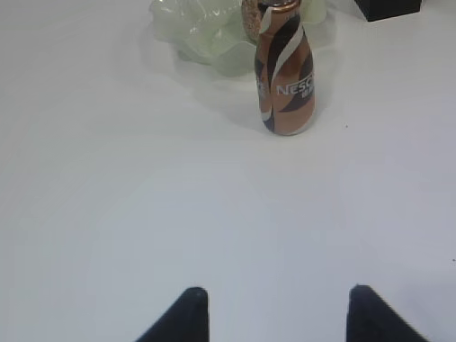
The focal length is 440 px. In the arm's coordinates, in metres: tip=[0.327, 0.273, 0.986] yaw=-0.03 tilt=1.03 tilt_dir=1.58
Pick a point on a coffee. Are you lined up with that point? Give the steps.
Coffee: pixel (286, 76)
Where the gripper would land, going straight down: below the picture
Error right in the picture ≈ 0.002 m
Error up in the picture ≈ 0.295 m
Picture right, in the arm's axes = (cos(yaw), sin(yaw)) = (cos(-0.03), sin(-0.03)) = (1.000, -0.030)
Picture up, in the arm's axes = (-sin(yaw), cos(yaw)) = (0.030, 1.000)
Move = error right × picture right + error up × picture up = 0.002 × (1.000, -0.030) + 0.295 × (0.030, 1.000) = (0.011, 0.295) m
Target = tip + move = (0.327, 0.273) + (0.011, 0.295) = (0.338, 0.568) m
Length of the move = √(0.011² + 0.295²) = 0.295 m
Lined up (within 0.02 m)? 0.295 ≥ 0.02, so no
